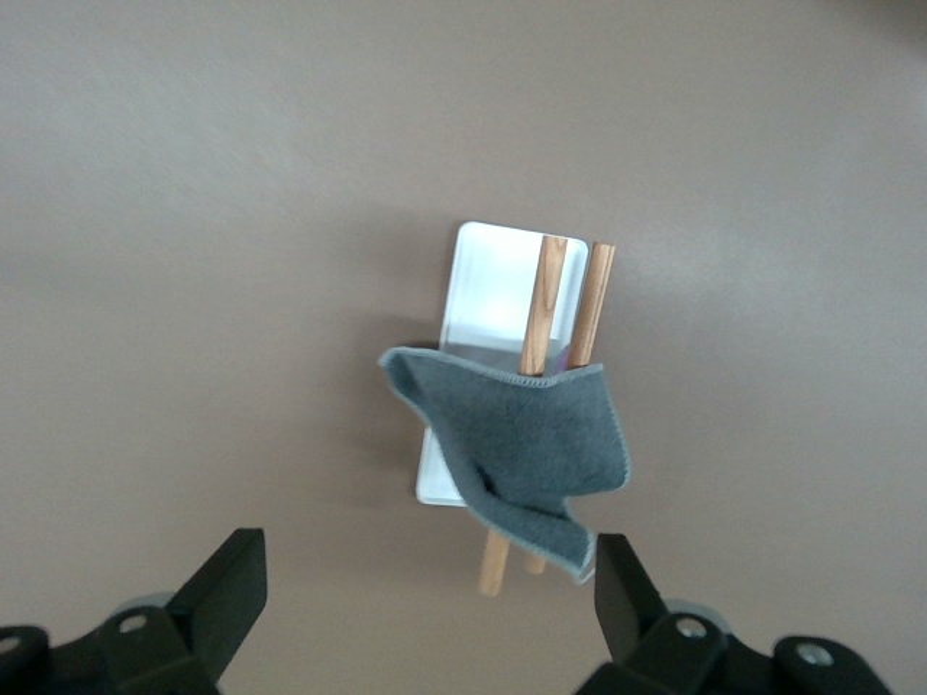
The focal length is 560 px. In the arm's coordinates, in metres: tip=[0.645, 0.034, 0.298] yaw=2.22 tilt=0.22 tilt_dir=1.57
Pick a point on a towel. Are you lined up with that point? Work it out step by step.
Towel: at (529, 442)
Spot straight below the gripper: (391, 361)
Error right in the picture ≈ 0.081 m
Error up in the picture ≈ -0.036 m
Picture right, in the arm's axes = (cos(yaw), sin(yaw)) = (cos(2.22), sin(2.22)) = (-0.605, 0.797)
Picture up, in the arm's axes = (-sin(yaw), cos(yaw)) = (-0.797, -0.605)
Move = error right * picture right + error up * picture up = 0.081 * (-0.605, 0.797) + (-0.036) * (-0.797, -0.605) = (-0.020, 0.086) m
Goal = tip + move = (0.645, 0.034) + (-0.020, 0.086) = (0.625, 0.120) m
Distance to move = sqrt((-0.020)^2 + 0.086^2) = 0.088 m
Lined up (within 0.02 m)? 0.088 >= 0.02, so no
